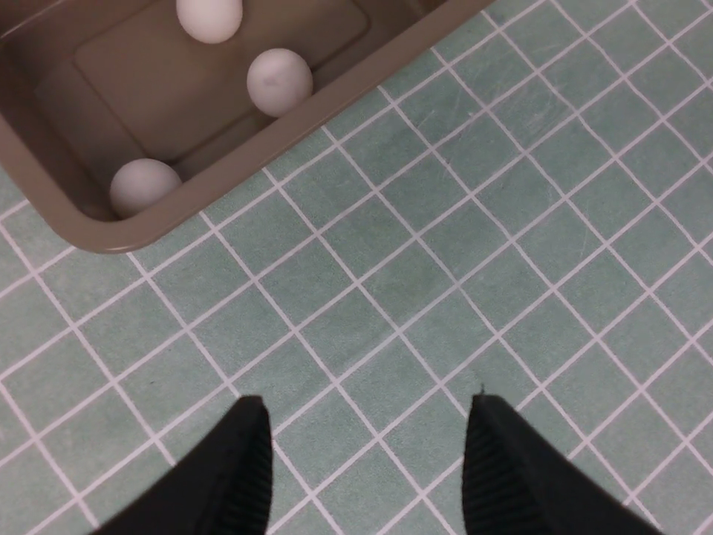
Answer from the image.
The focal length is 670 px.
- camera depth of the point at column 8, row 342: 36.5 cm
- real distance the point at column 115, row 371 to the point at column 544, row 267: 25.8 cm
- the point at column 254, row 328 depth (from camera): 38.2 cm
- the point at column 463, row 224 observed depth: 41.5 cm
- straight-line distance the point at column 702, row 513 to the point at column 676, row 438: 4.3 cm
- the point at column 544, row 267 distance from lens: 41.3 cm
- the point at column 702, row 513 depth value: 38.2 cm
